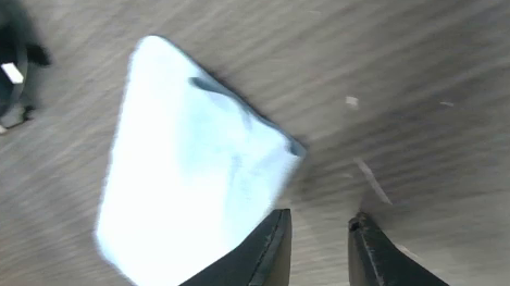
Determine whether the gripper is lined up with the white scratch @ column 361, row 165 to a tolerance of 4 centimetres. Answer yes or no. Yes.
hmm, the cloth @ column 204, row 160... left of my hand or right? Left.
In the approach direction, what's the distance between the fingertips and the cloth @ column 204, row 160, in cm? 2.6 centimetres.
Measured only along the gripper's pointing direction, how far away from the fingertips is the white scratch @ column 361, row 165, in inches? 0.3 inches.
